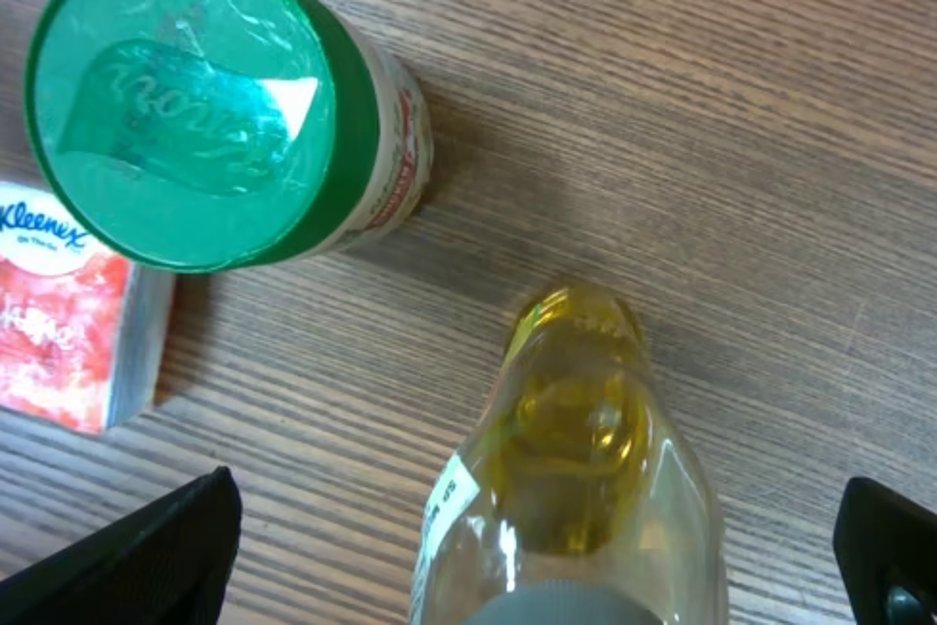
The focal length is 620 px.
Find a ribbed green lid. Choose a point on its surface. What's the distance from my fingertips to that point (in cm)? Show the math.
Where the fingertips would meet: pixel (535, 507), depth ≈ 9.5 cm
Ribbed green lid: pixel (201, 102), depth ≈ 12.2 cm
Ahead = object depth - fingertip depth = 12.2 - 9.5 = 2.7 cm
Right of the fingertips ≈ -6.6 cm
Down from the fingertips ≈ -7.0 cm
Total distance = √(ahead² + right² + down²) = √(2.7² + (-6.6)² + (-7.0)²) = 10.0 cm
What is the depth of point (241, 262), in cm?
12.6
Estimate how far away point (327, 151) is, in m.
0.121
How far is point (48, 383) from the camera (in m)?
0.194
